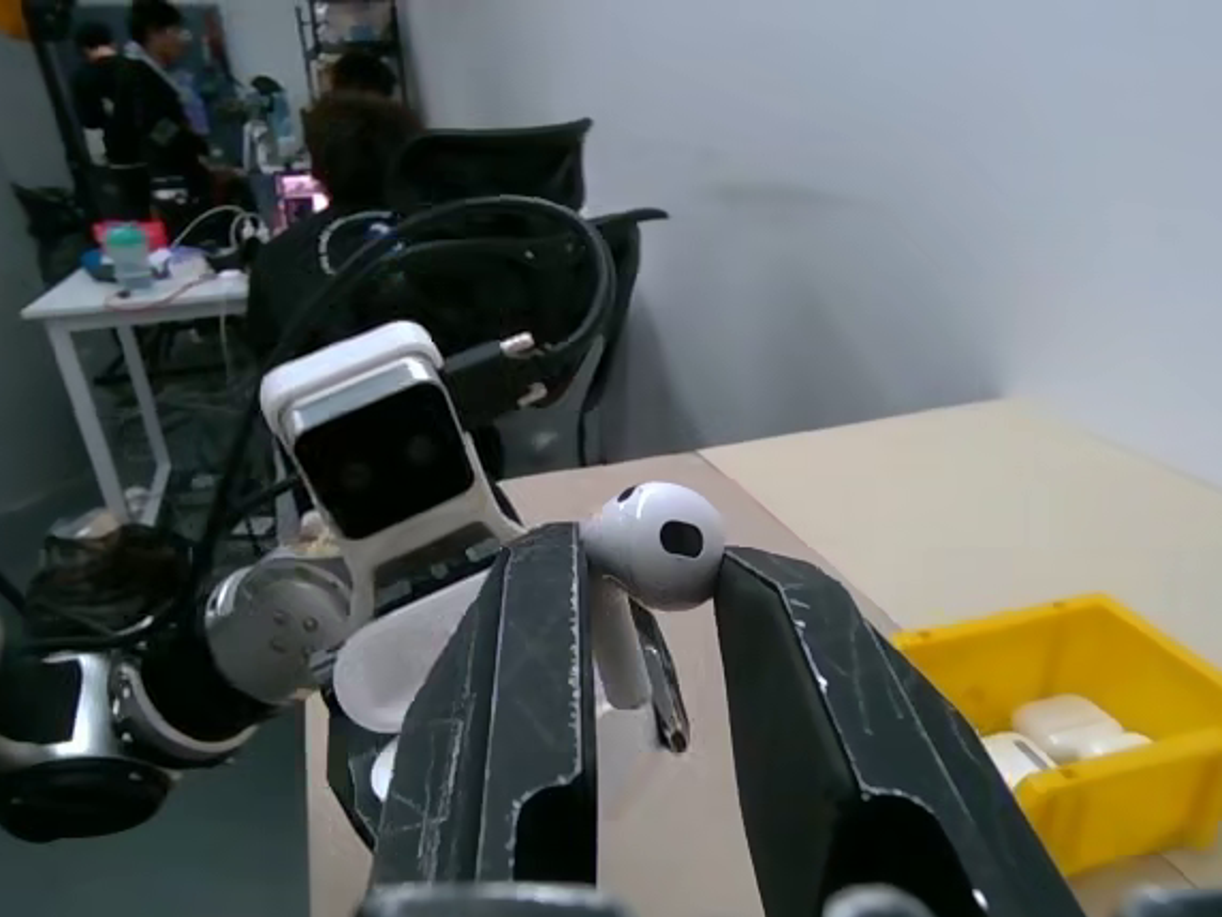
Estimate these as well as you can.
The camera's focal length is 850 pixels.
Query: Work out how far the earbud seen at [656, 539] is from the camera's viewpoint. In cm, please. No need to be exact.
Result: Close to 9 cm.
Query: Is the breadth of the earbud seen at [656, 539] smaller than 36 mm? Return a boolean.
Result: true
